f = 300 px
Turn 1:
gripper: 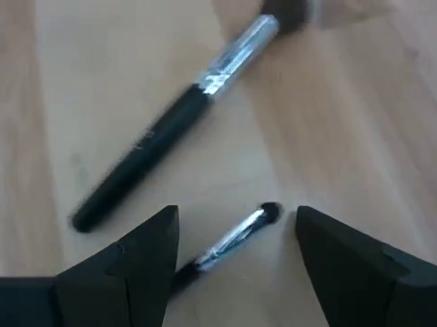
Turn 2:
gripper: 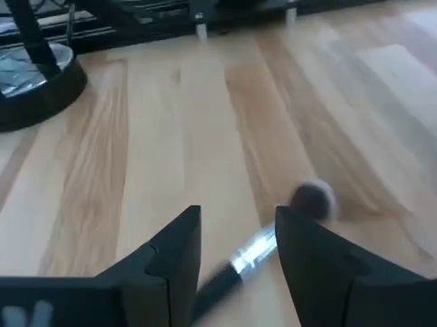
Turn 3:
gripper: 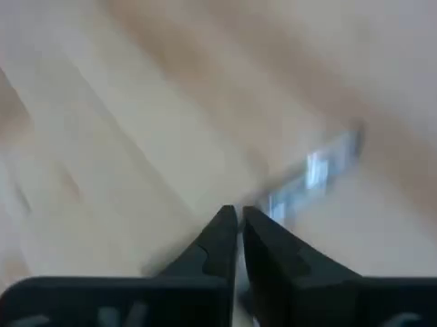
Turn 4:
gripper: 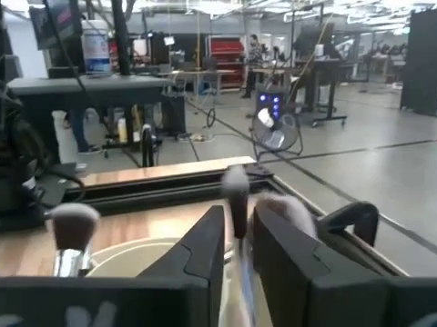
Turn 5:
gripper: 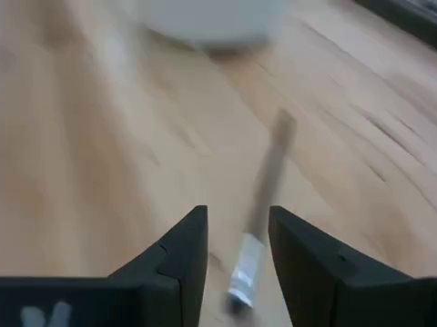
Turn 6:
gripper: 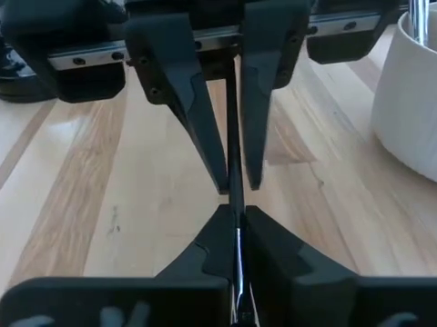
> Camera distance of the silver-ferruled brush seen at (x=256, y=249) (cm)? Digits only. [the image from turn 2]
15.6
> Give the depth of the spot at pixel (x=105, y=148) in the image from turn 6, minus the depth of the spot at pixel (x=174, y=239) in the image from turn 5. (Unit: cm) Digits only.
18.9
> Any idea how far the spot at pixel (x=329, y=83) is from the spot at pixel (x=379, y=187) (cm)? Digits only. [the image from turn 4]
232.7
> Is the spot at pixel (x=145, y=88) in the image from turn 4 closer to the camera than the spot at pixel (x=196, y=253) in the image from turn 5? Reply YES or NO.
NO.
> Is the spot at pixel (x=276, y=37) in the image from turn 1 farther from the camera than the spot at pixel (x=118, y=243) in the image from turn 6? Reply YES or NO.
NO.
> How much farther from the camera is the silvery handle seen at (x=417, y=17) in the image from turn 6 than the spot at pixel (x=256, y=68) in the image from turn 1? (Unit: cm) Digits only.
8.2
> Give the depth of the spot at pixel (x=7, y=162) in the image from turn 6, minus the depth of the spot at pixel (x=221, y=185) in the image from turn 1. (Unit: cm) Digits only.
14.5
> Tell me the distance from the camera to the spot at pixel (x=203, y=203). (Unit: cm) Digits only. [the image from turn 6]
21.0
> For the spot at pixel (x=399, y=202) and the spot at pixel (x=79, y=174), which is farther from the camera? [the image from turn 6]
spot at pixel (x=79, y=174)
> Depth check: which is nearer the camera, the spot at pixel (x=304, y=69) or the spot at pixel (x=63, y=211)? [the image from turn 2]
spot at pixel (x=63, y=211)
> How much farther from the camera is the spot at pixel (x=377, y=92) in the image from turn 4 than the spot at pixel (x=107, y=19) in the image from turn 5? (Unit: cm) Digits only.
457.9
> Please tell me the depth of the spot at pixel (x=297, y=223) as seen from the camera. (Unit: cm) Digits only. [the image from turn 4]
15.3
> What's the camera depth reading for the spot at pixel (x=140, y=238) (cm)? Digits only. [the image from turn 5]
14.8
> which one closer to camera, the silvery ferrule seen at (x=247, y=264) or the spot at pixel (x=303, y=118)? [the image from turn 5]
silvery ferrule seen at (x=247, y=264)
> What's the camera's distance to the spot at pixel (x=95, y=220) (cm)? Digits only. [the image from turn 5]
15.2
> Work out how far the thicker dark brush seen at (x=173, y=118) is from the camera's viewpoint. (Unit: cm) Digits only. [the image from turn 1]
11.0
